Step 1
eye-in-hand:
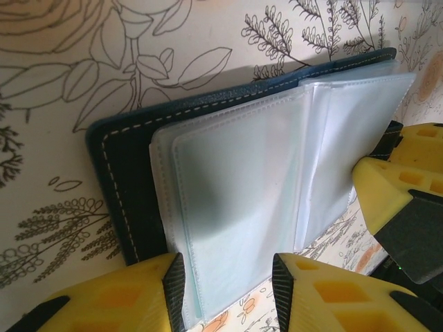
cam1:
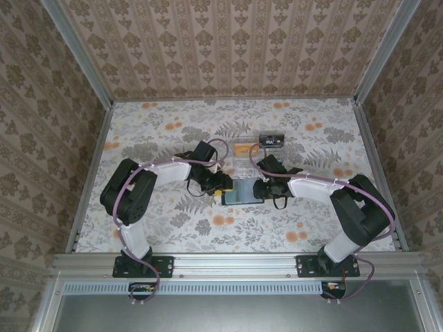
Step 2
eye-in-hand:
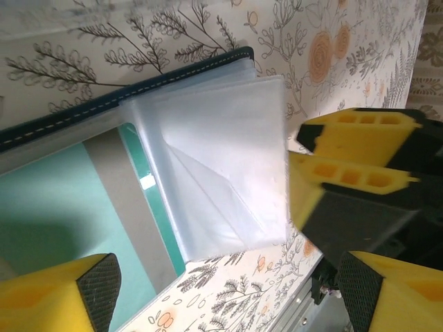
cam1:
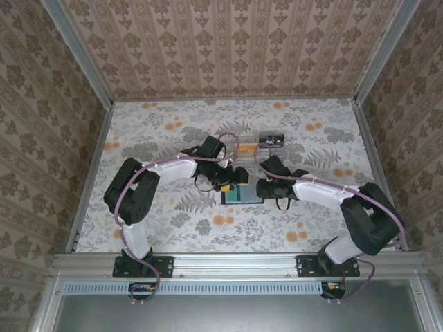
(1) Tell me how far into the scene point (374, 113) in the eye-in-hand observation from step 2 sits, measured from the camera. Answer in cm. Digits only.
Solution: 16
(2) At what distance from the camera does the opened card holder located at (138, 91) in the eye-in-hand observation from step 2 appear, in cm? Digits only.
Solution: 11
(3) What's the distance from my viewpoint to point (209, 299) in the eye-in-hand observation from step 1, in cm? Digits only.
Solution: 11
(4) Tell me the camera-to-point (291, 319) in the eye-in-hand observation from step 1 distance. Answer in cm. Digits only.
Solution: 7
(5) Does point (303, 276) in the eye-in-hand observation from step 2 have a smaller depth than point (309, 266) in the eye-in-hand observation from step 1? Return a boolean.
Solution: False
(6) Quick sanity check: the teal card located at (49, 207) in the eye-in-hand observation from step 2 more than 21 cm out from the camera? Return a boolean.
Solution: False
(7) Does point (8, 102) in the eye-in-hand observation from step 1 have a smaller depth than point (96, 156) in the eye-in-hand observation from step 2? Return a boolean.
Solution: True
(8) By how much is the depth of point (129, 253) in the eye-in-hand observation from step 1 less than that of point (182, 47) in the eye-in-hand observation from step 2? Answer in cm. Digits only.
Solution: 4
